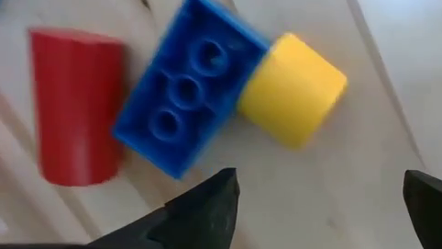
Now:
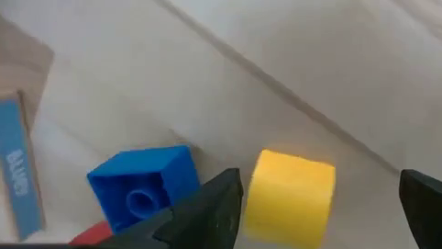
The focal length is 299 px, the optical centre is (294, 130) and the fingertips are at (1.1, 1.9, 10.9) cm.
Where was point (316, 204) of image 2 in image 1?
[317, 103]
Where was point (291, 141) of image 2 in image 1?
[320, 38]
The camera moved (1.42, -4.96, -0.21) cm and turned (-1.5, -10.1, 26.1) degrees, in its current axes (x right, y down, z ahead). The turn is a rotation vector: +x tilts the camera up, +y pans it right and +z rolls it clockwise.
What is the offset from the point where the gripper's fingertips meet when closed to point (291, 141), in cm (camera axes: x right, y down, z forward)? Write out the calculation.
Match in image 1: (320, 38)
Lens distortion: small
With the camera's turn undone = (320, 38) rotated by (1.5, 10.1, -26.1) degrees = (326, 14)
Parallax in y = 14 − 141 = -127 px
Pixels from centre = 14 − 130 = -116 px
Depth = (focal length × move down − pixels from centre × move ahead) ÷ parallax = (299 × (-4.96) − (-116) × (-0.21)) ÷ (-127) = (-1483.04 − 24.36) ÷ (-127) = -1507.4 ÷ (-127) = 11.9 cm
Right of the camera = (x − centre x) × depth ÷ focal length = (291 − 294) × 11.9 ÷ 299 = -0.1 cm
Down from the camera = (y − centre y) × depth ÷ focal length = (141 − 130) × 11.9 ÷ 299 = 0.4 cm
From the fingertips = (right, down, depth) − fingertips = (-0.1, 0.4, 11.9) − (1.1, 1.9, 10.9) = (-1.2, -1.5, 1.0) cm
Is that point where the fingertips would close? maybe
